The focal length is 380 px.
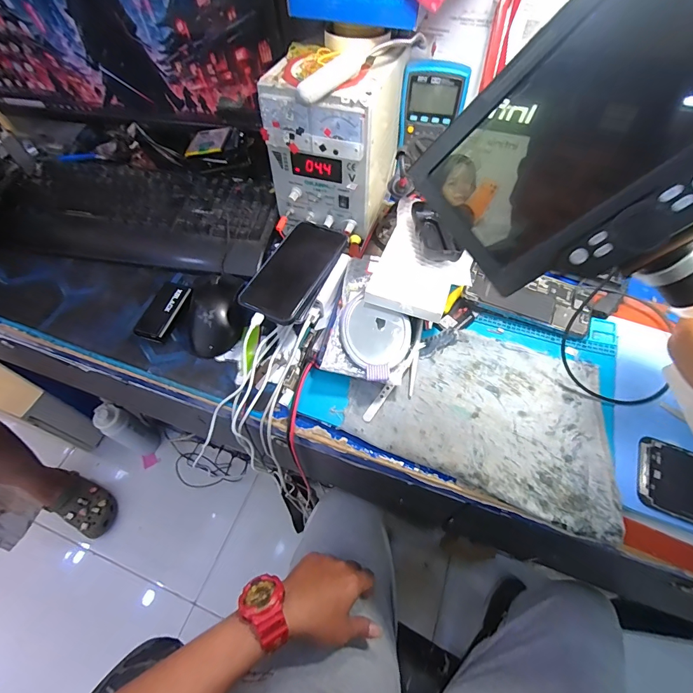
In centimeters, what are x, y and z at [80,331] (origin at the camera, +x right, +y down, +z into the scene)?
(-36.6, -2.1, 52.3)

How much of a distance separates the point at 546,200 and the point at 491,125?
6.1 centimetres

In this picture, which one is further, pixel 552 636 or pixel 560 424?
pixel 552 636

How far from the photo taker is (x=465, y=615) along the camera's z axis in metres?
0.989

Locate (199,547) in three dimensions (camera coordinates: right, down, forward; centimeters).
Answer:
(-50.1, 68.2, 130.4)

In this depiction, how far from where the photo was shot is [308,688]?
46.3cm

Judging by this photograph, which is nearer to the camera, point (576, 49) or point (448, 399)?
point (576, 49)

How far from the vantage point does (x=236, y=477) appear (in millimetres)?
1165

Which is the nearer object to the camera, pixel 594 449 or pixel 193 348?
pixel 594 449

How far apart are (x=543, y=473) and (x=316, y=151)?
454mm

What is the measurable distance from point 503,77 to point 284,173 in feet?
1.184

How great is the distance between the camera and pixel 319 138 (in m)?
0.461

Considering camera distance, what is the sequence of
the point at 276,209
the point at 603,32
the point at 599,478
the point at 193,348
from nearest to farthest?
the point at 603,32
the point at 599,478
the point at 193,348
the point at 276,209

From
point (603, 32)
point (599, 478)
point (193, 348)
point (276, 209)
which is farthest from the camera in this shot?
point (276, 209)

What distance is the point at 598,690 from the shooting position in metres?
0.479

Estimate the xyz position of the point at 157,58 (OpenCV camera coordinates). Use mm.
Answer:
(-275, -422, 550)

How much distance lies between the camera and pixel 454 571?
1.058 m

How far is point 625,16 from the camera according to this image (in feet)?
0.643

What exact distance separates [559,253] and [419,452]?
0.797ft

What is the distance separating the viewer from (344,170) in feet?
1.612

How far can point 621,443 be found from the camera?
1.346ft

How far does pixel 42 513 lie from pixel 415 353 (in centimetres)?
137.9

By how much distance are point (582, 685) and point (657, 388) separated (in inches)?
15.19
